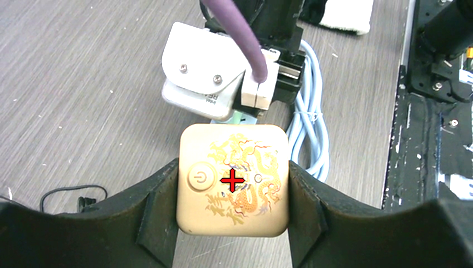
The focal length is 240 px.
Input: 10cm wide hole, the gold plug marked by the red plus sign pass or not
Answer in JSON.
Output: {"value": true}
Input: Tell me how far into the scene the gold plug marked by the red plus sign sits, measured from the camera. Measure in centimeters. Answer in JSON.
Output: {"value_cm": 11.6}
